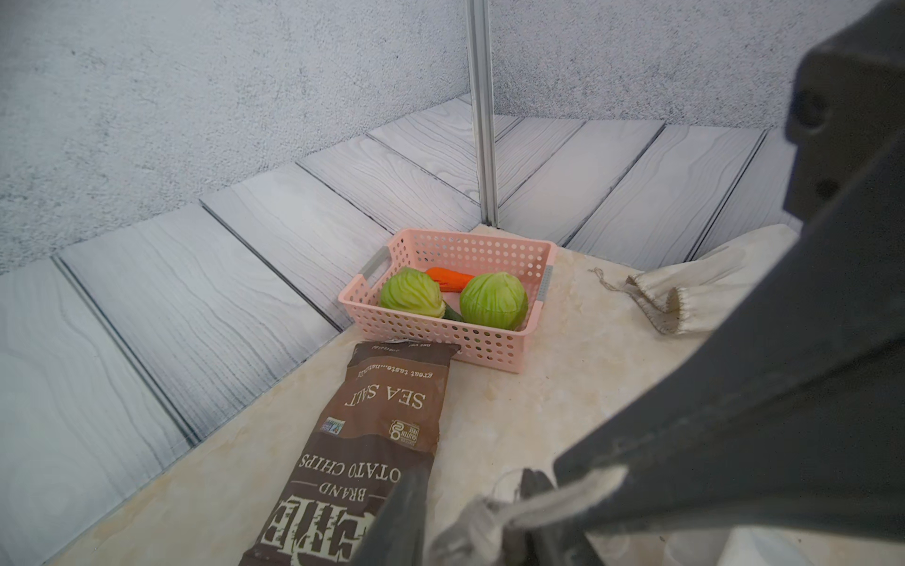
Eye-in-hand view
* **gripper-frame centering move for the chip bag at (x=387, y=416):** 8.2 cm left, then 17.5 cm down
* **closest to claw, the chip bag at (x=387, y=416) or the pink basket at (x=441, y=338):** the chip bag
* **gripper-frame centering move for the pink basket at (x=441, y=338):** 2.7 cm left, then 13.9 cm down
